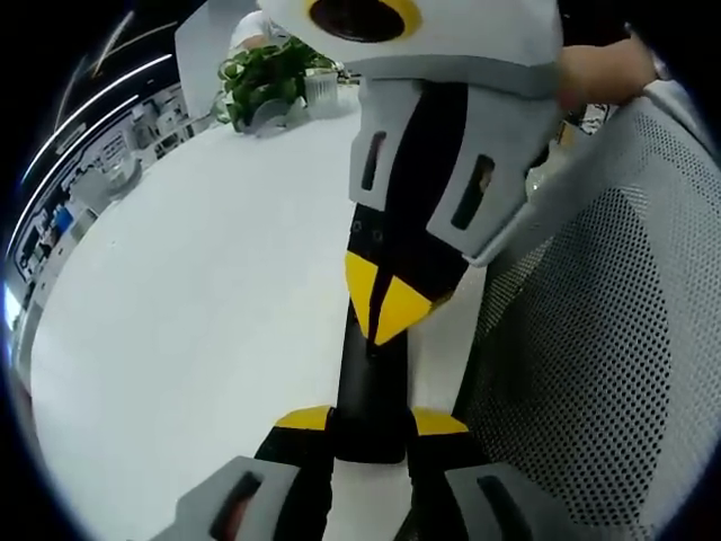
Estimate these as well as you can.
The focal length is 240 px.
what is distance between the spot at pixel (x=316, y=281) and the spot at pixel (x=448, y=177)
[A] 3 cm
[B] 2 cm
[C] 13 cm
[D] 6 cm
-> [C]
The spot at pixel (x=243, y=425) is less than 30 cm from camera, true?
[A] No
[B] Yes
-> [B]
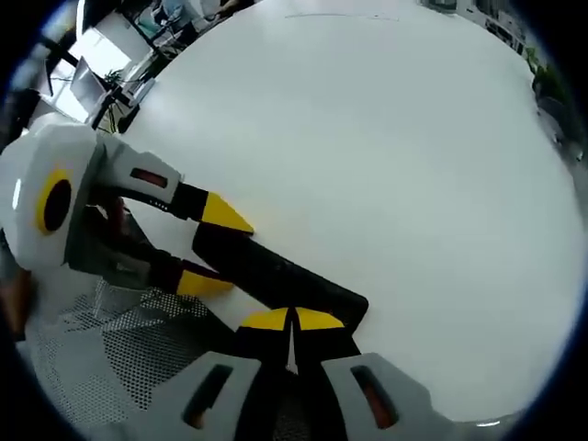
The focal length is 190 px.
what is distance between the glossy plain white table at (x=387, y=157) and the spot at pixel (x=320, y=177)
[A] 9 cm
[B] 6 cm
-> [B]
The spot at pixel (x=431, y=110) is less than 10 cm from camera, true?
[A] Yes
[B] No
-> [B]
